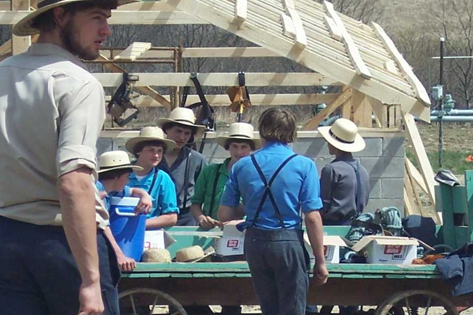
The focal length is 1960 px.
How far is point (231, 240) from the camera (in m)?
13.94
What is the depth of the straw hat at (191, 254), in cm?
1381.9
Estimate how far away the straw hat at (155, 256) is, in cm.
1339.8
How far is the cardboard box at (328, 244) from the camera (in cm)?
1367.1
